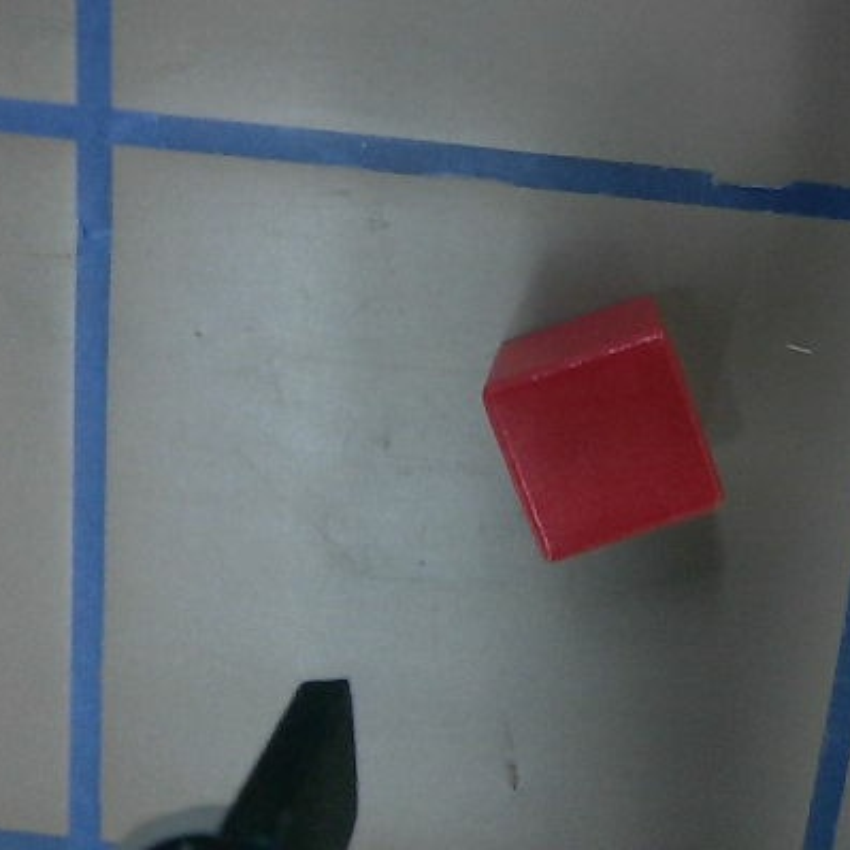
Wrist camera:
### width of the small matte red cube? Report lengths in metres.
roughly 0.047 m

### Give me the range from the camera to the small matte red cube. Report lengths in metres.
That's 0.237 m.

